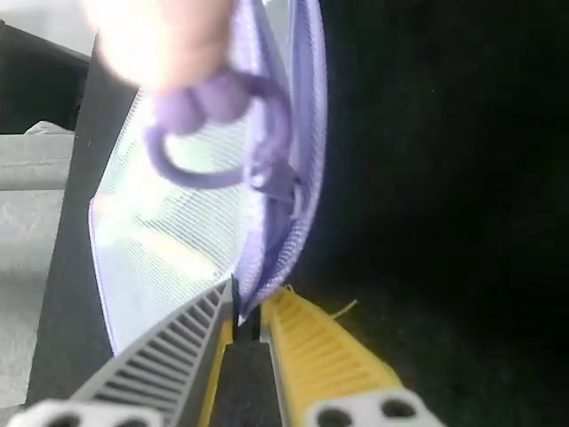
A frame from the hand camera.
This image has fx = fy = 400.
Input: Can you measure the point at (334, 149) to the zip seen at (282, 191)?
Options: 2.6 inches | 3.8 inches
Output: 2.6 inches
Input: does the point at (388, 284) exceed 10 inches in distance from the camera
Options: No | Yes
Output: No
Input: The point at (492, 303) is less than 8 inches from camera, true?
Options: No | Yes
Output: Yes
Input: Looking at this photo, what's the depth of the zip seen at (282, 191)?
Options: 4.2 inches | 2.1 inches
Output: 4.2 inches
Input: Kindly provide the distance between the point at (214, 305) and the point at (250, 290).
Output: 0.4 inches
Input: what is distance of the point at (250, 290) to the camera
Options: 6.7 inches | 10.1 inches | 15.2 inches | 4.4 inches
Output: 4.4 inches
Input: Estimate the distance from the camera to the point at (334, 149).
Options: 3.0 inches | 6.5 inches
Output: 6.5 inches
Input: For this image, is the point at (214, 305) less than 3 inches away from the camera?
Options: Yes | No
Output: No
